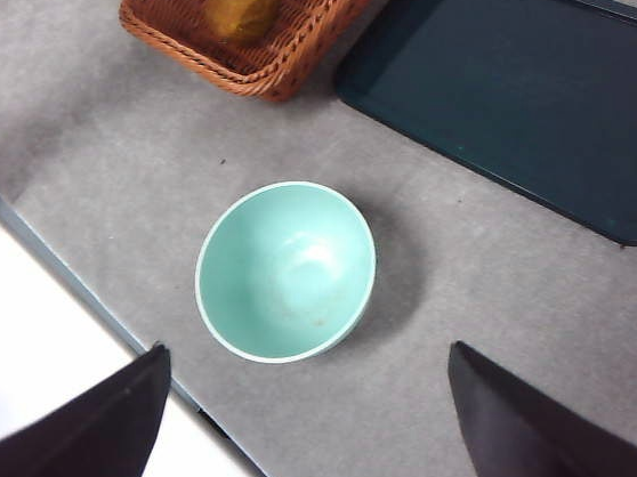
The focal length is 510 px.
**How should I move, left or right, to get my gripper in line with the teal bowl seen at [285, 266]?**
It's left for the teal bowl.

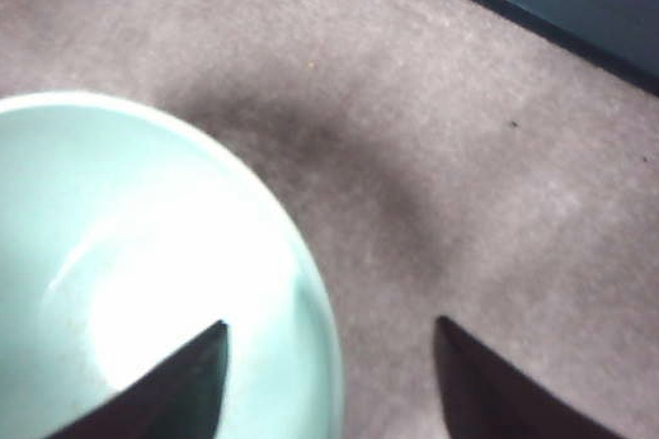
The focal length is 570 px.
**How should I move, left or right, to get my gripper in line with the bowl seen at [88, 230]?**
It's left for the bowl.

